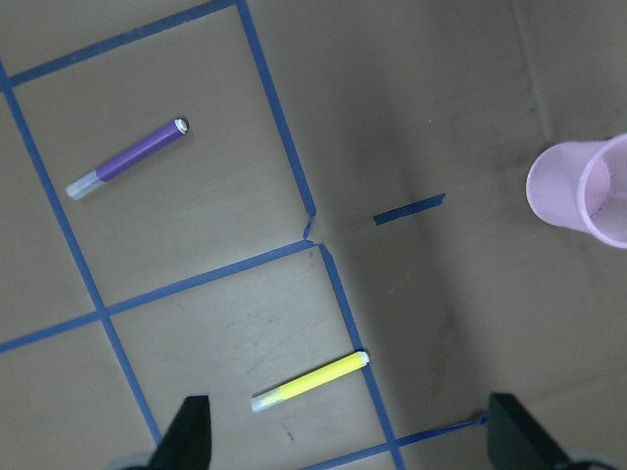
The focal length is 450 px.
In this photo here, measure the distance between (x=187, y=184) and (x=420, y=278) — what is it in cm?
25.2

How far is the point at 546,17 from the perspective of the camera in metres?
0.42

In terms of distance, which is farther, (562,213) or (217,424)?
(217,424)

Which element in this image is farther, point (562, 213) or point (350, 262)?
point (350, 262)

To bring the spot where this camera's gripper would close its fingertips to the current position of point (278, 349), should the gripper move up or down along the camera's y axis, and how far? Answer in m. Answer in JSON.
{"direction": "down", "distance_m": 0.062}

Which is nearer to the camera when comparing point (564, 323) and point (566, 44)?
point (566, 44)

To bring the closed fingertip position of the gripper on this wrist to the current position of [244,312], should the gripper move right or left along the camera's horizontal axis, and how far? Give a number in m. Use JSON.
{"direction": "left", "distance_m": 0.088}

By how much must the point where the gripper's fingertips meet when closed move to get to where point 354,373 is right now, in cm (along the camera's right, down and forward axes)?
(2.7, 8.8, 31.8)

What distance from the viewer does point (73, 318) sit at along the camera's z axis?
473mm

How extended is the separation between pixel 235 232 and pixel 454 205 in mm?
219

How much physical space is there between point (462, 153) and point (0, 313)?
1.645 ft

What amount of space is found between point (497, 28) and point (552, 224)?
0.19 metres

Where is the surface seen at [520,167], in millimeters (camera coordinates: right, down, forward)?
(198, -65, 441)

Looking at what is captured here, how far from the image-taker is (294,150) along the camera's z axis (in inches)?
17.39

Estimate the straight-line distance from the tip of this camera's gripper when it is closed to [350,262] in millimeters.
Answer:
301

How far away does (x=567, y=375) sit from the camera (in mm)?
475

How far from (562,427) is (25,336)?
1.903ft

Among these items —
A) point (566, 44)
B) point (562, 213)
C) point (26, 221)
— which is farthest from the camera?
point (26, 221)

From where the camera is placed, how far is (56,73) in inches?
17.03

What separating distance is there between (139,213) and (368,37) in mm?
281

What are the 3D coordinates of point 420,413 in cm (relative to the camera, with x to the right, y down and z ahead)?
(11.0, 19.2, 48.5)

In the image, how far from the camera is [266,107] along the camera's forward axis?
1.428 feet

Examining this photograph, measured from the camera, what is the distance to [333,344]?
47.4 cm

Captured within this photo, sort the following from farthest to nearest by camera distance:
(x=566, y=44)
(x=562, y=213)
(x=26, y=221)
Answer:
(x=26, y=221), (x=566, y=44), (x=562, y=213)

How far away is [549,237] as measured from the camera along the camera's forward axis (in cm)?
45.2

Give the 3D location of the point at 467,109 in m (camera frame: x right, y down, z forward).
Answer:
(0.143, -0.120, 0.433)

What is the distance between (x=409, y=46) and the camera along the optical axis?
0.42 meters
